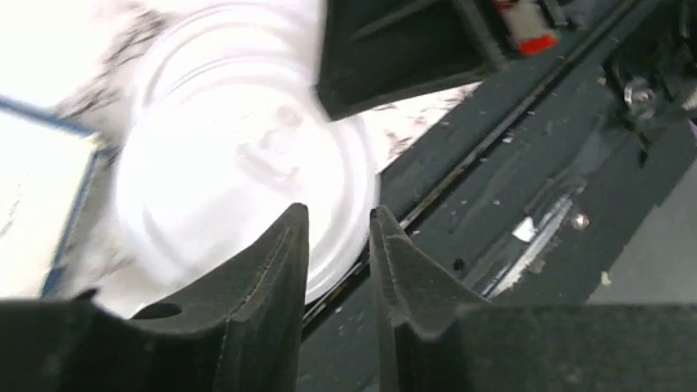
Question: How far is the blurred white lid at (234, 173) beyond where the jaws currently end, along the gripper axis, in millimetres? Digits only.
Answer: 49

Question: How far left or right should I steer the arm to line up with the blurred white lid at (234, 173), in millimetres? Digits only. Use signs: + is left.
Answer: +46

